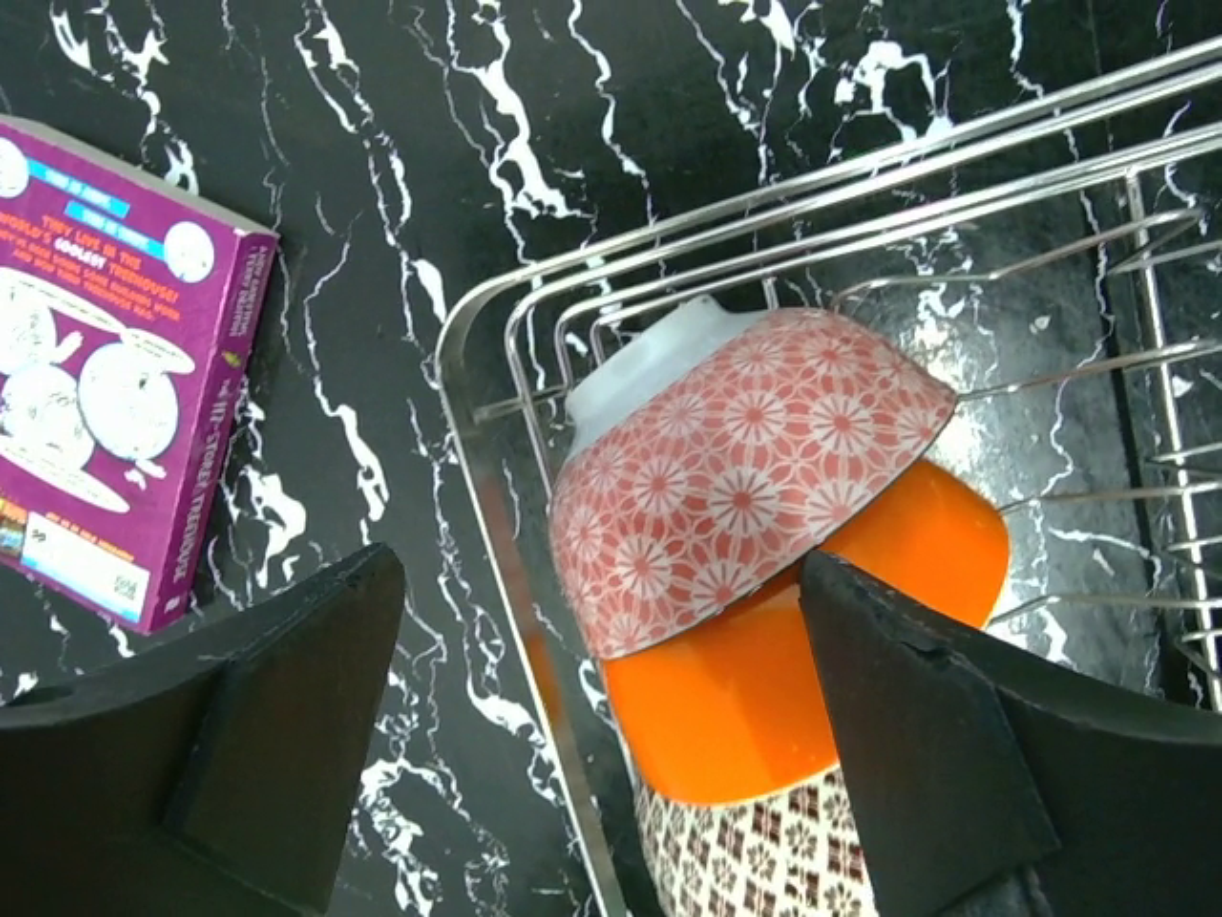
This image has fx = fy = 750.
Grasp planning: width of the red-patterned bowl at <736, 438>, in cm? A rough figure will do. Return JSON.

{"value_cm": 9}

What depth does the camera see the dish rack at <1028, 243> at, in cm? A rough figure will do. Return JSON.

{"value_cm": 25}

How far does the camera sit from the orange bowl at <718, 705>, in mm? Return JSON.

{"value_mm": 162}

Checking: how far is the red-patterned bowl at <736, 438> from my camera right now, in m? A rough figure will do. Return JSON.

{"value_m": 0.15}

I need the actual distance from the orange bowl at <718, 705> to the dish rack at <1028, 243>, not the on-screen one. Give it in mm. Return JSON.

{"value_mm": 192}

